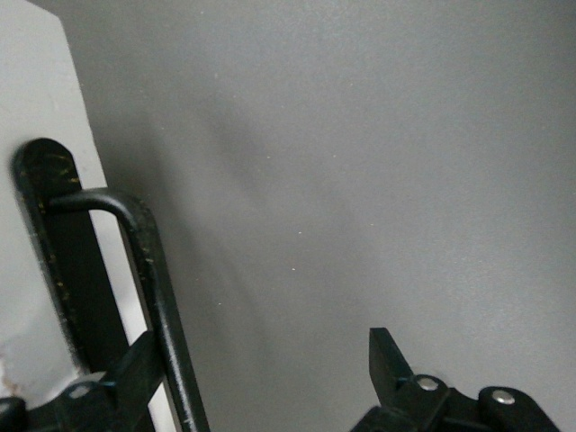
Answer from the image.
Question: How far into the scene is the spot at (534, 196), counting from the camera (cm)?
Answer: 26.8

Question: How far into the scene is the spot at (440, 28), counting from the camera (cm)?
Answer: 24.6

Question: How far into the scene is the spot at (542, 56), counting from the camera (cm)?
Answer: 24.6

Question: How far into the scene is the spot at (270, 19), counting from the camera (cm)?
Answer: 25.1

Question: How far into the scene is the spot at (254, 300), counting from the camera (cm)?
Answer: 30.3

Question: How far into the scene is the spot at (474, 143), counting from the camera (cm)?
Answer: 26.2

